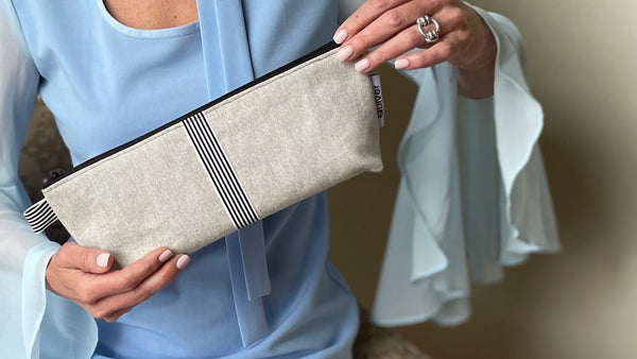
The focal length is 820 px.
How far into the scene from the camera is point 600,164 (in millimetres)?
1239

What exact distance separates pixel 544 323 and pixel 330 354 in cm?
57

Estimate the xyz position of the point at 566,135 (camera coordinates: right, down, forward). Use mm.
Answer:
(384, -68, 1264)

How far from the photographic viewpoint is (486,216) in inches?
51.6

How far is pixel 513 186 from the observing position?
1.17 meters

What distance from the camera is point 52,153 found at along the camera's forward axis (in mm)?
1166

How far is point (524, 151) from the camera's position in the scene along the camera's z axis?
108cm

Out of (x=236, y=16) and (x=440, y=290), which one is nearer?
(x=236, y=16)

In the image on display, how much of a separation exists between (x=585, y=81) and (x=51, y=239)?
0.78m

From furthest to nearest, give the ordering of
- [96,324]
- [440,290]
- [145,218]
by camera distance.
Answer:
1. [440,290]
2. [96,324]
3. [145,218]

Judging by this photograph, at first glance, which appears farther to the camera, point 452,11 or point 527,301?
point 527,301

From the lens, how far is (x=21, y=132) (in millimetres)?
966

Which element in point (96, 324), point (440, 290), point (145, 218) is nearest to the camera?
point (145, 218)

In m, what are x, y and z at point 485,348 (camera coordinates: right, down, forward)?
(0.32, 0.32, 1.54)

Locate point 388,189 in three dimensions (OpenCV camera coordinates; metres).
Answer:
(0.13, 0.02, 1.52)

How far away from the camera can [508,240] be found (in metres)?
1.25

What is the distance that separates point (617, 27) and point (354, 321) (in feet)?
1.79

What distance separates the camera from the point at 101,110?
88cm

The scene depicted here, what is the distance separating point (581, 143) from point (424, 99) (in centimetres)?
30

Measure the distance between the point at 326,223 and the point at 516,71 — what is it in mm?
306

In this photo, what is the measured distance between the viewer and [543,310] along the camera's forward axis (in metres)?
1.42

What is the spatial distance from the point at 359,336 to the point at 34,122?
557 millimetres

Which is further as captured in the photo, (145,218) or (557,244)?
(557,244)
